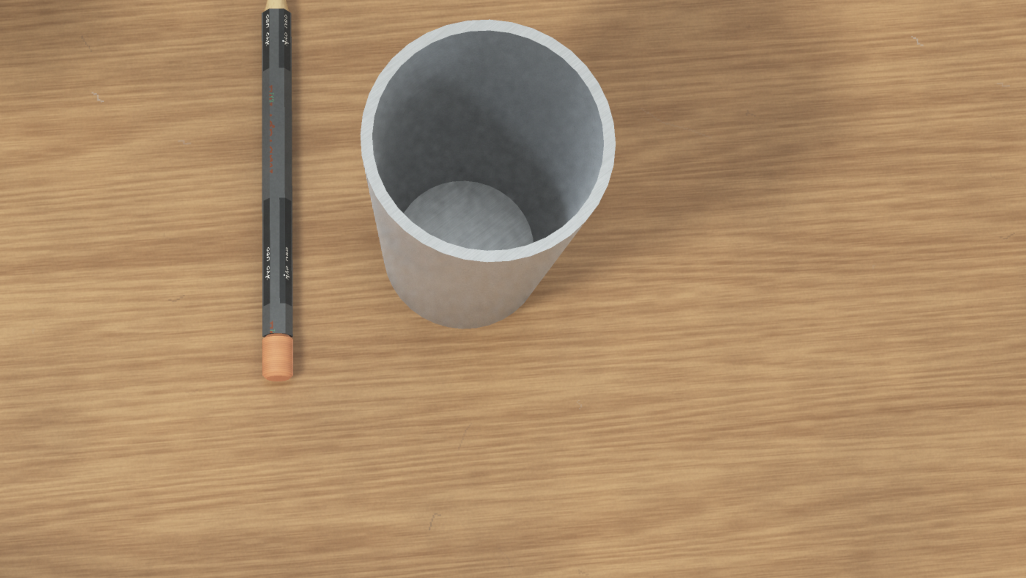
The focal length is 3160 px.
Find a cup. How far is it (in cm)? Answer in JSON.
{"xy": [482, 166], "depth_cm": 89.2}
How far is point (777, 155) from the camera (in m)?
0.92
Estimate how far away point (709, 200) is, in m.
0.91
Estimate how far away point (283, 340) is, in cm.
88.0
